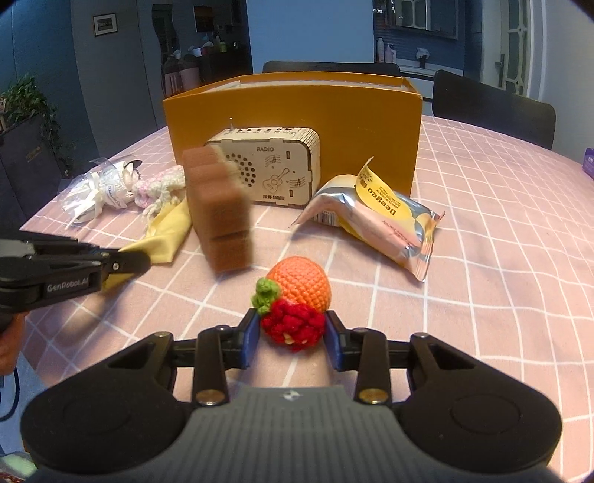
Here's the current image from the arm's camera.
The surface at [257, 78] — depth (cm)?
About 41.6cm from the camera.
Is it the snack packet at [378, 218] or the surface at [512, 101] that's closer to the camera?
Should be the snack packet at [378, 218].
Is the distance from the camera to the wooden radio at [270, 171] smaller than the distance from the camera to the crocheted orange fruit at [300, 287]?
No
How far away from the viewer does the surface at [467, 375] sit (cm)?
Approximately 5.6cm.
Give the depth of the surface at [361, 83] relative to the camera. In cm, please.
Close to 37.6cm.
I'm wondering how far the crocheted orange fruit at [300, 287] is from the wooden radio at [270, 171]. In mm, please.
That's roughly 154mm.
